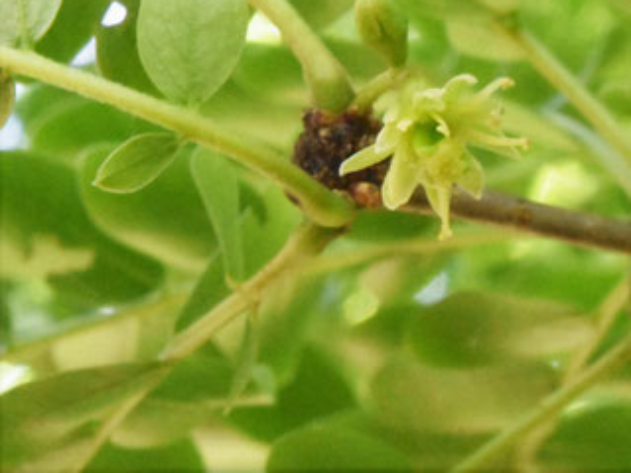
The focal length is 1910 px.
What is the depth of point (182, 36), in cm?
10.3
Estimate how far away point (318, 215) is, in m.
0.11
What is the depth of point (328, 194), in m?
0.10
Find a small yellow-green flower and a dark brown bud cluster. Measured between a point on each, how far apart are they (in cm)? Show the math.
Small yellow-green flower: pixel (436, 140), depth ~ 10.1 cm
Dark brown bud cluster: pixel (340, 146), depth ~ 10.6 cm
Offset across the image ~ 0.6 cm
Depth offset = 10.6 - 10.1 = 0.5 cm
Total distance = sqrt(offset across the image**2 + depth offset**2) = sqrt(0.6**2 + 0.5**2) = 0.8 cm
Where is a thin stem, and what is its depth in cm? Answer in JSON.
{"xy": [403, 251], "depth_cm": 13.9}
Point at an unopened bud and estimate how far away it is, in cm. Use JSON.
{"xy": [383, 26], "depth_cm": 10.1}
